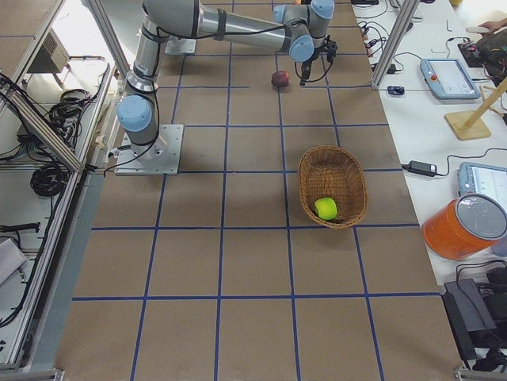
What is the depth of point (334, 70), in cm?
147.7
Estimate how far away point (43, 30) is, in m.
1.642
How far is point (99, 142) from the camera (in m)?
2.255
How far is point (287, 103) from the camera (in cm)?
136.6
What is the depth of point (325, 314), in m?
0.919
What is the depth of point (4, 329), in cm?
149.6
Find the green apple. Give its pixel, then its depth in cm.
(325, 208), 99.8 cm
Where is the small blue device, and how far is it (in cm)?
(392, 90), 149.3 cm
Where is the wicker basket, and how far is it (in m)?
(332, 178), 1.141 m
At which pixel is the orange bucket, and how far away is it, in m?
(460, 227), 0.926 m
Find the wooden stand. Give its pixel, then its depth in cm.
(468, 125), 136.8 cm
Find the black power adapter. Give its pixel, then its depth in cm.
(425, 168), 125.0 cm
